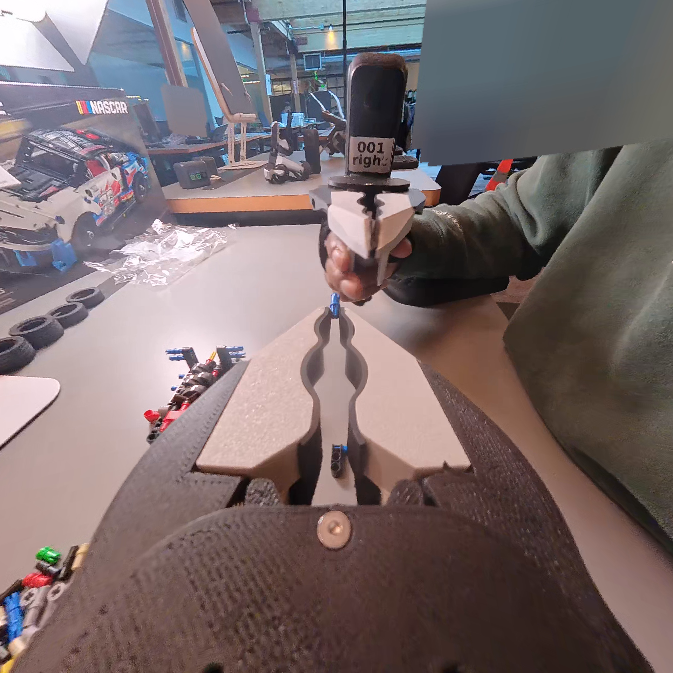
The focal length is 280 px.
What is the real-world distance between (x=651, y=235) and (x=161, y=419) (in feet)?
1.243

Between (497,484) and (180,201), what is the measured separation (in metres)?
0.811

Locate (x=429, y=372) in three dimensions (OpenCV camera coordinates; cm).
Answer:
(3.1, 1.2, 9.2)

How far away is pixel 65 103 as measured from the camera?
1.449ft

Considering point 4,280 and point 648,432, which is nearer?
point 648,432

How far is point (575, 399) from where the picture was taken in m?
0.205

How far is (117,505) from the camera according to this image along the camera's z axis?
2.23 inches

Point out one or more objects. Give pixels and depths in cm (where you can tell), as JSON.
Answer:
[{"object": "grey table", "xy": [225, 313], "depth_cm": 38.4}, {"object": "small blue pin", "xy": [334, 304]}, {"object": "partly built assembly", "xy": [196, 382], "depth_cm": 24.3}]

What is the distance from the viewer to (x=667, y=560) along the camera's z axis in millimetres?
157

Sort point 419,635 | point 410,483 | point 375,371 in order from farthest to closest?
point 375,371 > point 410,483 > point 419,635

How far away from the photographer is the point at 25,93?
0.398 metres

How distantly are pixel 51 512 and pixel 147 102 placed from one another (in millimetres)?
4377

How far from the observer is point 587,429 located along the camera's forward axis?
0.191 meters

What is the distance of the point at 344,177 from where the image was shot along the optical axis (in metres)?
0.254

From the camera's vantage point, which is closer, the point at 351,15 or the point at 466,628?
the point at 466,628

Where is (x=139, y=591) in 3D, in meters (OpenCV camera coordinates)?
(-0.030, 0.039, 0.043)

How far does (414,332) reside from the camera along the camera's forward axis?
13.05 inches

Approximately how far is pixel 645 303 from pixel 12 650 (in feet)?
1.297
